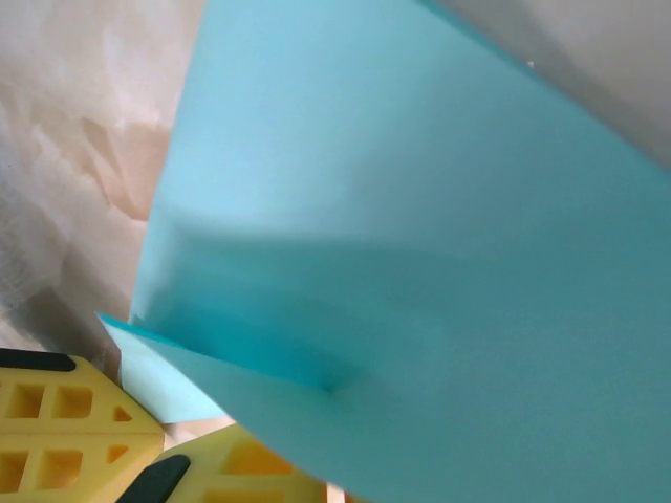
The sheet located at 419,262 lies at roughly 62 millimeters from the camera.
Seen from the camera, the surface at 191,198 lies at a depth of 81 millimeters.
Straight-line distance, the surface at 76,101 to the sheet located at 419,262: 85 millimeters.
The distance between the lens and the surface at 76,101 is 92 millimeters.
The Euclidean distance from the surface at 191,198 to the surface at 63,227 measures 64 millimeters.
Seen from the camera, the surface at 349,256 lies at a depth of 67 millimeters.
